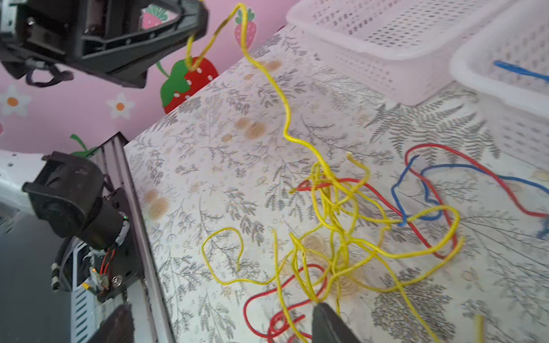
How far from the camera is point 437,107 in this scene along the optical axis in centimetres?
39.6

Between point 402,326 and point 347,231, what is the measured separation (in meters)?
0.092

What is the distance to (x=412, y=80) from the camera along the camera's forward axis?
356 mm

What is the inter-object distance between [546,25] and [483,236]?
0.642ft

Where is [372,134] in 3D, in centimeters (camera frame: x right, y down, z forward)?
(12.3, -4.6, 40.1)

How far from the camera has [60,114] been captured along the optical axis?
1.831 feet

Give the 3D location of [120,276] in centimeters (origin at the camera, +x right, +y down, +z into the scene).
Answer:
(-21.3, 13.5, 36.6)

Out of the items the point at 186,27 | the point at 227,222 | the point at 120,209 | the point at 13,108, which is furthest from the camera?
the point at 13,108

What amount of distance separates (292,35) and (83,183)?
1.724 feet

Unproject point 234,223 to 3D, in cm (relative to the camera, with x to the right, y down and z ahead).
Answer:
(-5.5, 6.5, 38.0)

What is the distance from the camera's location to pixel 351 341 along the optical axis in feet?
0.267

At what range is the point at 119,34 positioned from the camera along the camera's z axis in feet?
0.559

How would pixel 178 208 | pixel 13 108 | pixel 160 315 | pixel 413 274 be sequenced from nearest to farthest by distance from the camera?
pixel 413 274 < pixel 160 315 < pixel 178 208 < pixel 13 108

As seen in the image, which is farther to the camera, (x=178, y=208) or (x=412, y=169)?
(x=178, y=208)

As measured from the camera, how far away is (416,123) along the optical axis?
392 mm

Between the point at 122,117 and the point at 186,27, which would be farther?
the point at 122,117

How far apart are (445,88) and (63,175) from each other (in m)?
0.505

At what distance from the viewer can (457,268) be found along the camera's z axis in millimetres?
282

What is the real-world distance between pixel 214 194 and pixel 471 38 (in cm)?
33.2

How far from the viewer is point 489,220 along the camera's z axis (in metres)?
0.299

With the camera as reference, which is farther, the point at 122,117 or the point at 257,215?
the point at 122,117

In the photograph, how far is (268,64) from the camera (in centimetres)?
60.7

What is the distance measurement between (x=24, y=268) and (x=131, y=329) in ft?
1.810
